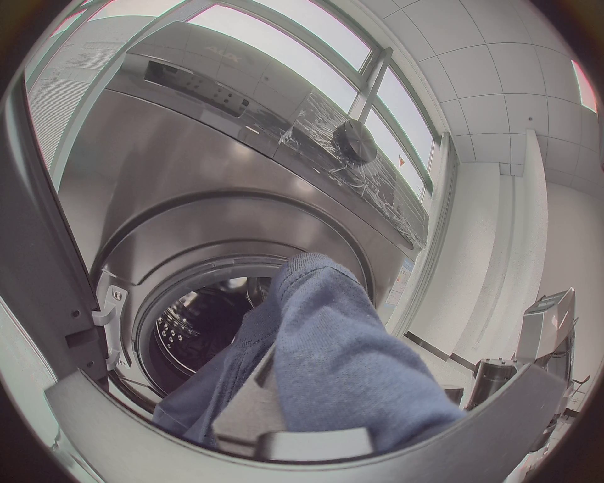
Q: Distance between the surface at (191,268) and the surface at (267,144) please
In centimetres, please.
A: Somewhere around 14.3 cm.
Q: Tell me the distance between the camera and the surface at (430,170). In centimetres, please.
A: Somewhere near 175.5 cm.
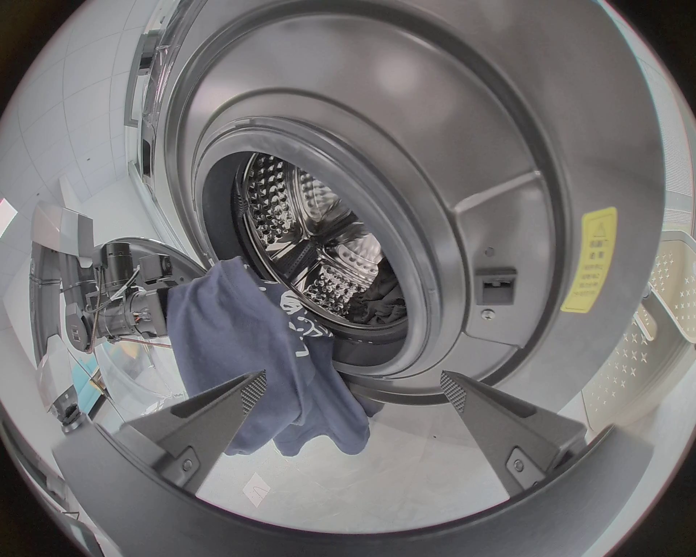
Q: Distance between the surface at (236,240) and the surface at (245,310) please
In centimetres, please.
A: Somewhere around 15.2 cm.
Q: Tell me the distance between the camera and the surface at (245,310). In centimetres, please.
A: Somewhere near 18.9 cm.
